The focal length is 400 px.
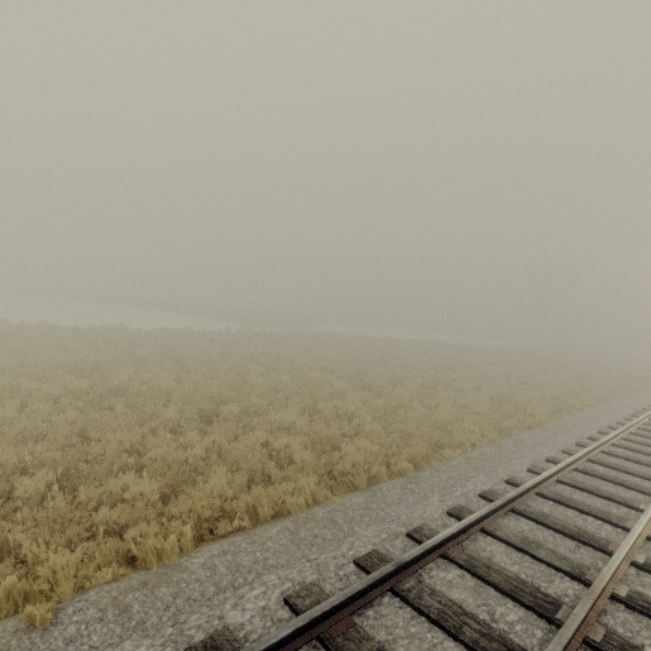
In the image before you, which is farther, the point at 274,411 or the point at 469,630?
the point at 274,411

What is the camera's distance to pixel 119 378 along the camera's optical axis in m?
13.3

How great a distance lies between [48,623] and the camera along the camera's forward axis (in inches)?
141

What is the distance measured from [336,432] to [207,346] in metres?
15.2

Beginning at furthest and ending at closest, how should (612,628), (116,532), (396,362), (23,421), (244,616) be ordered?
(396,362), (23,421), (116,532), (612,628), (244,616)

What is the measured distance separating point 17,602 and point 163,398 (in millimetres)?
8109

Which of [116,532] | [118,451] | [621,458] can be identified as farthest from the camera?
[621,458]

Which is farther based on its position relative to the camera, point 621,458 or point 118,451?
point 621,458

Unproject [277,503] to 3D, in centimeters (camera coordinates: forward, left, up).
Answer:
(690, 84, -311)

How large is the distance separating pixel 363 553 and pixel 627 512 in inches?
206

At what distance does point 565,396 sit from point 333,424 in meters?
14.0

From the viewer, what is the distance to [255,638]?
3621 millimetres

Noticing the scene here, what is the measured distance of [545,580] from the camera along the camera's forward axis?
16.7ft

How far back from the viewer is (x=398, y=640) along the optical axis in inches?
151

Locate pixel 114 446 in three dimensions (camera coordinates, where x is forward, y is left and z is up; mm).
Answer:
(7524, 4080, -2365)

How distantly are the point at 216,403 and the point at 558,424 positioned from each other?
11.0m

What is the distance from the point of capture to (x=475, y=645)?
12.6 feet

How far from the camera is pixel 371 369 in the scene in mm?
21343

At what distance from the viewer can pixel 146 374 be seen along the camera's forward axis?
45.0 ft

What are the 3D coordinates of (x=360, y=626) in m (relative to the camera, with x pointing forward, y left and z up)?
(3.87, -0.33, -2.91)

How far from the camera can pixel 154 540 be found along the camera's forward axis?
4.82 m

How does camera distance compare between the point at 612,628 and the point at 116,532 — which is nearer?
the point at 612,628
